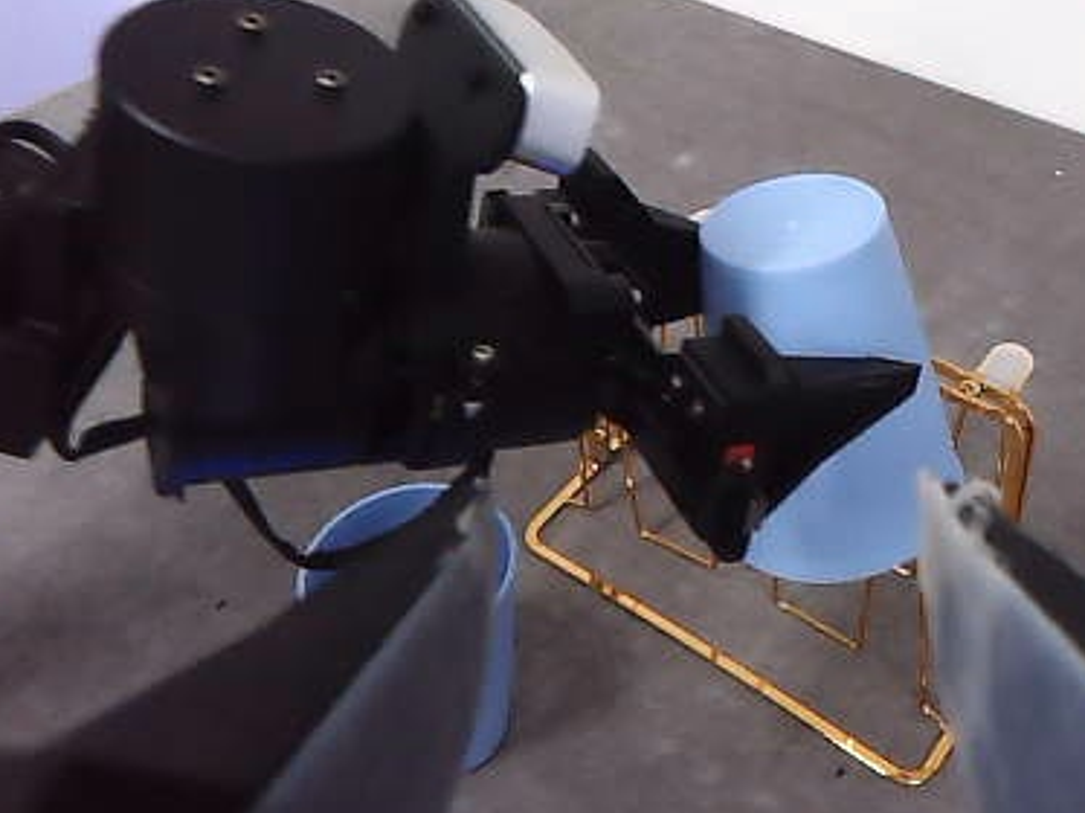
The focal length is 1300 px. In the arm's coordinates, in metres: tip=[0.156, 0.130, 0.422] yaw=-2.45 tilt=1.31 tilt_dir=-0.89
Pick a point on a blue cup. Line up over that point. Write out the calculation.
Blue cup: at (355, 521)
Going straight down, the gripper lands: below the picture
Gap right in the picture ≈ -0.137 m
Gap up in the picture ≈ 0.270 m
Picture right, in the arm's axes = (cos(yaw), sin(yaw)) = (cos(-2.45), sin(-2.45)) = (-0.770, -0.638)
Picture up, in the arm's axes = (-sin(yaw), cos(yaw)) = (0.638, -0.770)
Move = gap right · picture right + gap up · picture up = -0.137 · (-0.770, -0.638) + 0.270 · (0.638, -0.770) = (0.278, -0.120) m
Target = tip + move = (0.156, 0.130) + (0.278, -0.120) = (0.434, 0.010) m
Length of the move = √(0.278² + (-0.120)²) = 0.303 m
Lined up already (within 0.02 m)? 0.303 ≥ 0.02, so no
